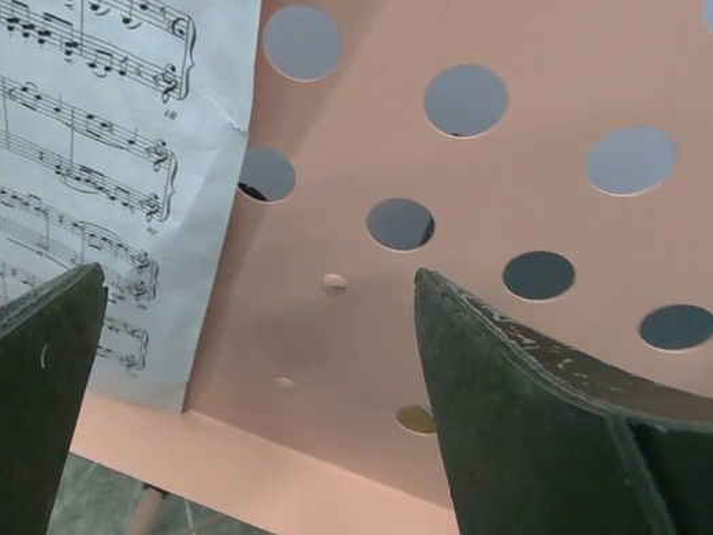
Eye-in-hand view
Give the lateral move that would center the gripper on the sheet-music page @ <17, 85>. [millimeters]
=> Left: 71 mm.
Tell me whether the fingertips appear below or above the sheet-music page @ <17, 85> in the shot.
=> Below.
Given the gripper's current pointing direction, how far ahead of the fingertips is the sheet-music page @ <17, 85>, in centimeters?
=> About 5 cm.
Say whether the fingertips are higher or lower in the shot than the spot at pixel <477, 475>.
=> Higher.
